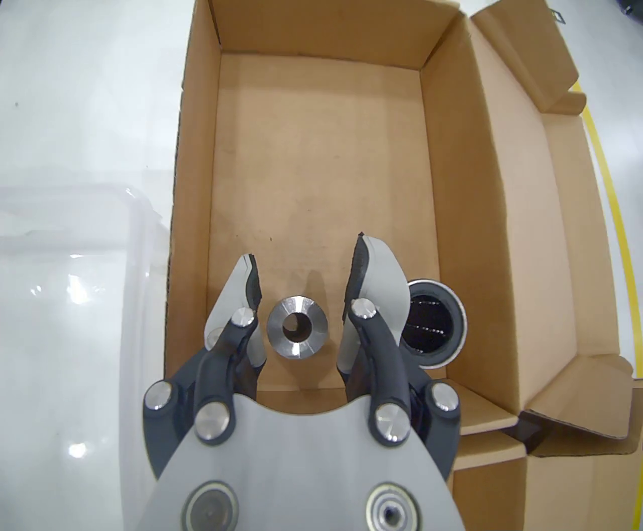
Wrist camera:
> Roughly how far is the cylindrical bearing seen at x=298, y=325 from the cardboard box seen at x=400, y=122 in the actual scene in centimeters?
21.4 cm.
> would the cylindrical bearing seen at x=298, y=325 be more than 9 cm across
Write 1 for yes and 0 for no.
0
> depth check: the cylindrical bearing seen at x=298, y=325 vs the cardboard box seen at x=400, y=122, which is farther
The cardboard box.
